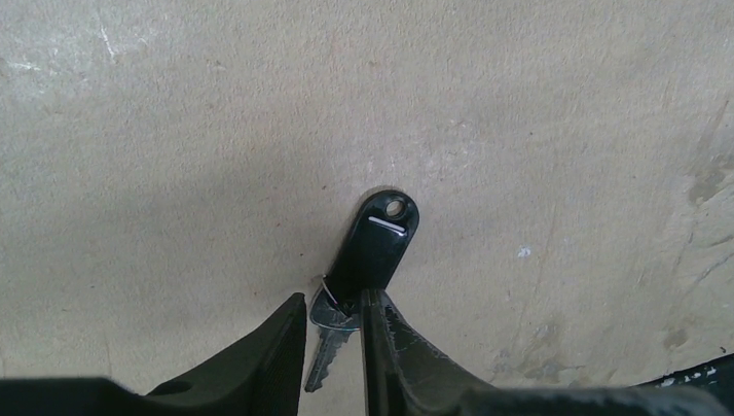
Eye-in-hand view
Q: Let me check the distance from point x=723, y=307 to the black-headed key near x=376, y=242.
A: Around 0.181 metres, point to point.
Q: Let me check the distance from point x=355, y=21 to point x=456, y=165.
A: Around 0.057 metres, point to point.
Q: Let me check the distance from point x=562, y=29 to point x=382, y=122.
A: Around 0.064 metres, point to point.
